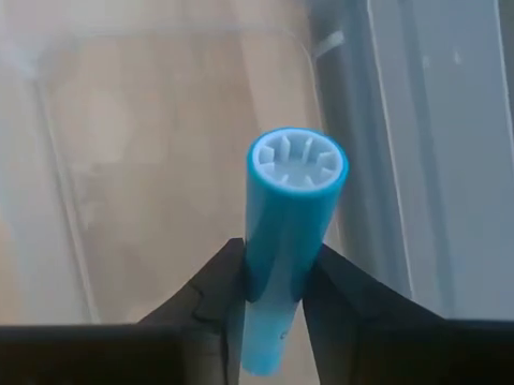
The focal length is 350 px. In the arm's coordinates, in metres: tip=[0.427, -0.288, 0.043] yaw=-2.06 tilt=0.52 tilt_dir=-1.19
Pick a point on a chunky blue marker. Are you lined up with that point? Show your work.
Chunky blue marker: at (291, 223)
Spot straight below the gripper: (223, 238)
Gap right in the picture ≈ -0.013 m (measured parallel to the ground, though from here the point appears right of the landing spot)
Gap up in the picture ≈ 0.012 m
Picture right, in the arm's axes = (cos(yaw), sin(yaw)) = (cos(-2.06), sin(-2.06)) = (-0.470, -0.883)
Picture up, in the arm's axes = (-sin(yaw), cos(yaw)) = (0.883, -0.470)
Move = gap right × picture right + gap up × picture up = -0.013 × (-0.470, -0.883) + 0.012 × (0.883, -0.470) = (0.017, 0.006) m
Target = tip + move = (0.427, -0.288) + (0.017, 0.006) = (0.444, -0.282) m
Distance to move = √(0.017² + 0.006²) = 0.018 m
Lined up (within 0.02 m)? 0.018 < 0.02, so yes
